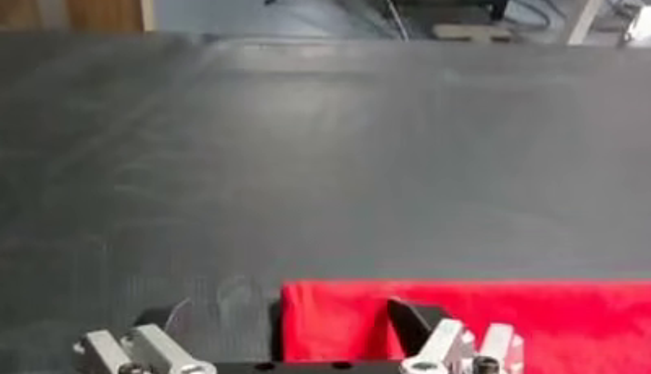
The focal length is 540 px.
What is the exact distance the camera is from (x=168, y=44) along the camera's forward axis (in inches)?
14.25

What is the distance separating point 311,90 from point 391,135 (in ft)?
0.202

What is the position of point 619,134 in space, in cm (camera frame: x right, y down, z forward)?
(18.9, -3.4, 36.6)

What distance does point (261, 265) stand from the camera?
0.240 meters

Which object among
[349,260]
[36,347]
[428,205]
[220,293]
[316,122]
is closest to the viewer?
[36,347]

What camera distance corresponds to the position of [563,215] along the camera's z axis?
0.985ft

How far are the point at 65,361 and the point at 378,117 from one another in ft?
0.734

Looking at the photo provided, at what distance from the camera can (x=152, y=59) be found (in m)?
0.346

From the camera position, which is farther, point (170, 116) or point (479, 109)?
point (479, 109)

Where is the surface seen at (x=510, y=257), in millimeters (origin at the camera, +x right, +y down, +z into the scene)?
(89, 34, 270)

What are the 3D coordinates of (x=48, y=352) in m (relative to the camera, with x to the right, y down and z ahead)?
(-0.105, 0.063, 0.193)

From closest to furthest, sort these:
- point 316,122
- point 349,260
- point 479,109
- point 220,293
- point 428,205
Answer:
point 220,293 → point 349,260 → point 428,205 → point 316,122 → point 479,109

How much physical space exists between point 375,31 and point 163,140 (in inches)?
77.32

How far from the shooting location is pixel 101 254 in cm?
22.9

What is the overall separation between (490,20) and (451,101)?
7.068 ft

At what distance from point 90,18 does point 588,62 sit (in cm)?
75.5

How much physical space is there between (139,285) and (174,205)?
0.160ft

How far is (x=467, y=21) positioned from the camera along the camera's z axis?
2.285m

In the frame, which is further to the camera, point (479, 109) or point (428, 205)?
point (479, 109)

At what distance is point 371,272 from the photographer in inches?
9.82

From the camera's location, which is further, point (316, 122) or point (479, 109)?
point (479, 109)

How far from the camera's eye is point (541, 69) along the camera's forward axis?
41.3cm

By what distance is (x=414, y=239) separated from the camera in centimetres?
26.9
